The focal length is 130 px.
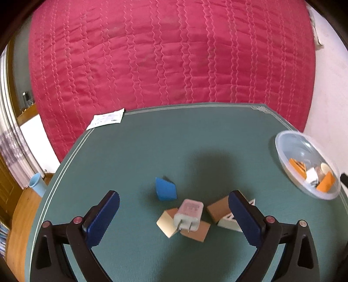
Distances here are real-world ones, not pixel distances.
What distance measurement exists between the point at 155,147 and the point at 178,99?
28.9 cm

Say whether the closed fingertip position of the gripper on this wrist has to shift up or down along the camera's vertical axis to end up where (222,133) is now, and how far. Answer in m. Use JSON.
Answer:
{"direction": "up", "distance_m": 0.083}

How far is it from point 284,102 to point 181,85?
1.862 feet

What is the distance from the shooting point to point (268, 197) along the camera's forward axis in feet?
0.582

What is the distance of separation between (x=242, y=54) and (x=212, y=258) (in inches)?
25.12

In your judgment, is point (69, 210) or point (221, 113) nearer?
point (69, 210)

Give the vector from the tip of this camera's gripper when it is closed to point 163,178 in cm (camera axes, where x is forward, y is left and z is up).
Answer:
(10.5, 2.0, -1.1)

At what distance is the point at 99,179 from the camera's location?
0.785ft

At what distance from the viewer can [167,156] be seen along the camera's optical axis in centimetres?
27.9

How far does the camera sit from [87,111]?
1.595ft

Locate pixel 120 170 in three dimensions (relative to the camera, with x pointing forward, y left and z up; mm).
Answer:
(258, 112, -36)

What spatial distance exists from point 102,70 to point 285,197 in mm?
674

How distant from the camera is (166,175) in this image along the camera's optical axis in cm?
23.9

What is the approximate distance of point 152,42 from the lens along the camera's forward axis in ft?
1.188

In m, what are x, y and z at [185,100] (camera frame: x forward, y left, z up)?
(0.508, -0.045, 0.210)

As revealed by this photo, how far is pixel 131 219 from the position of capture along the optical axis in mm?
174

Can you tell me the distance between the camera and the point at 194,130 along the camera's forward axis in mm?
351

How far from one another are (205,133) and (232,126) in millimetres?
90

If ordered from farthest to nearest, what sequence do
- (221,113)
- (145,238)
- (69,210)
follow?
(221,113) → (69,210) → (145,238)

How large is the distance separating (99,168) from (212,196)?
0.242m

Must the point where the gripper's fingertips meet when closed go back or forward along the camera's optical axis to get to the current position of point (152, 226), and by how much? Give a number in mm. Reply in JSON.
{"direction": "forward", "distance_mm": 36}

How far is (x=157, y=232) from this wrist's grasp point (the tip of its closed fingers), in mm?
83

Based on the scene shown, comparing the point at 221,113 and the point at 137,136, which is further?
the point at 221,113

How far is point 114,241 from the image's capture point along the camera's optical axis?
14.6 centimetres

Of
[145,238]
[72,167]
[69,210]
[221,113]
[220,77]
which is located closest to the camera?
[145,238]

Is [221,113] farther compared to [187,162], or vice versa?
[221,113]

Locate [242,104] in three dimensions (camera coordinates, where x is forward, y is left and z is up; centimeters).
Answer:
(49.6, -29.1, 20.5)
